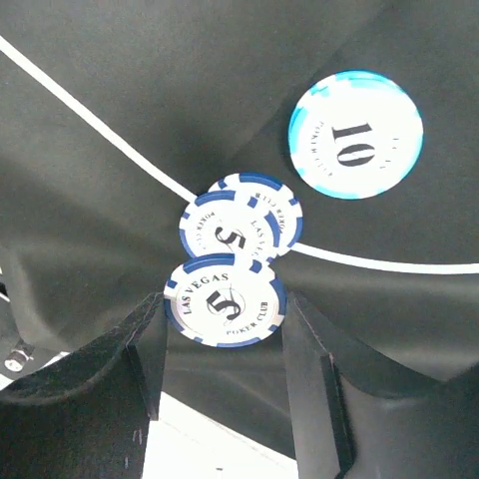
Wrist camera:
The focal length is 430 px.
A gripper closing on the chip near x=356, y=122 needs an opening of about 4 cm.
